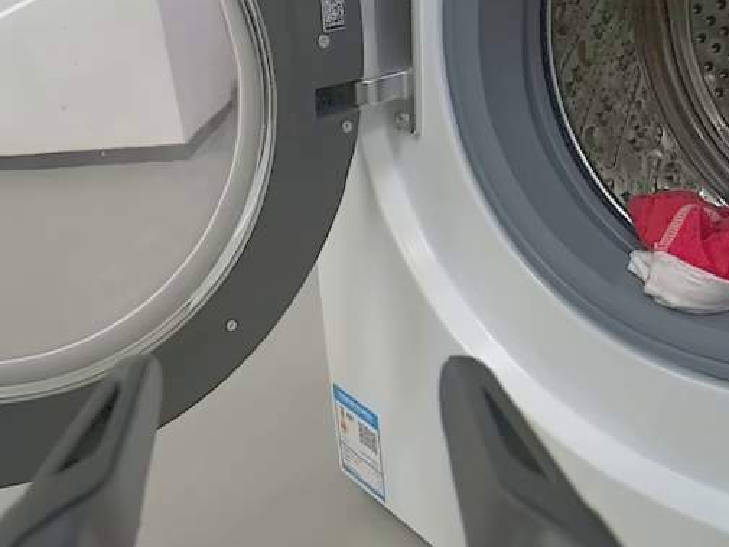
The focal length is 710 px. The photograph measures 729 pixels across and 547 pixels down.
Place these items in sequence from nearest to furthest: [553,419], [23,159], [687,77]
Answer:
[23,159]
[553,419]
[687,77]

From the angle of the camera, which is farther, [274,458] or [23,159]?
[274,458]

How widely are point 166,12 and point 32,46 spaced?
7.4cm

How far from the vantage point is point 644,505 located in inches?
16.71

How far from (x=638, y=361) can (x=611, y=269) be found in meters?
0.055

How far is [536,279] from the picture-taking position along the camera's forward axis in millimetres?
453

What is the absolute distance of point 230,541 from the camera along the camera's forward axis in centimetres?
67.1

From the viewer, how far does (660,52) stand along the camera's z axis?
2.155 feet

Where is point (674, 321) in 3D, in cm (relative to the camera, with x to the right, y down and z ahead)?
(16.5, 2.6, 40.3)

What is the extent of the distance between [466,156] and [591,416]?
17.8 centimetres

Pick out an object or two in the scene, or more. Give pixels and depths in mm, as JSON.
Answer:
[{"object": "steel hinge", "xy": [386, 16], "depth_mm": 450}]

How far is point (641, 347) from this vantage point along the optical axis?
0.413 m

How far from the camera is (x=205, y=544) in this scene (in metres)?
0.668

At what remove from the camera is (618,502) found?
437 millimetres

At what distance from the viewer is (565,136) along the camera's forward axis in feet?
1.602

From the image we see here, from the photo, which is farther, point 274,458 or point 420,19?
point 274,458

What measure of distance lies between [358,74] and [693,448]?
0.957 ft

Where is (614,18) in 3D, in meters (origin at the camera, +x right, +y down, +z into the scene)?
(0.208, -0.215, 0.615)
